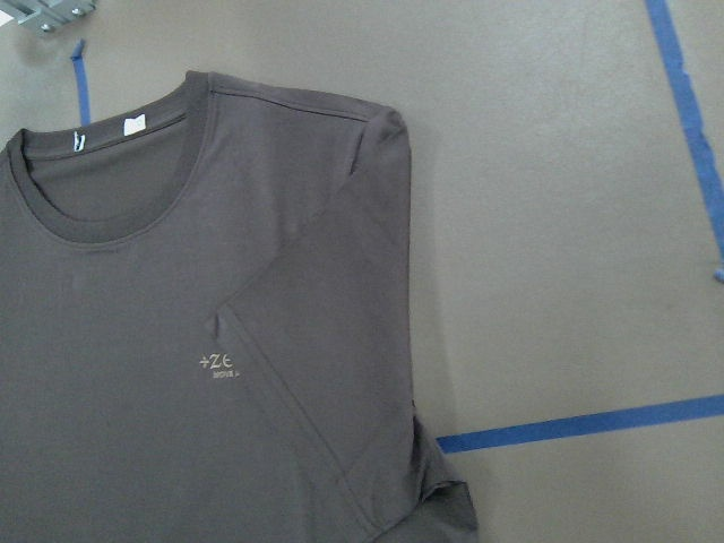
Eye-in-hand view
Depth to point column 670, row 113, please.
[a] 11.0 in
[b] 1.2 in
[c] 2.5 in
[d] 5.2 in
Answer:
a
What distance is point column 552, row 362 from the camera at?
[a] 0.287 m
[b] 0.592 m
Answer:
a
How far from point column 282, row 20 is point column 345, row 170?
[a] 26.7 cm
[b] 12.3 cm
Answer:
b
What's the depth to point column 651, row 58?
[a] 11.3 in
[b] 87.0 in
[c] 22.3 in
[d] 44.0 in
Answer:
a
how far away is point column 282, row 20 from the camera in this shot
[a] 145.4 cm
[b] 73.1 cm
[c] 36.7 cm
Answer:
c
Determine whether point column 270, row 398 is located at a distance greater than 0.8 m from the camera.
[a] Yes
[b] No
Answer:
b
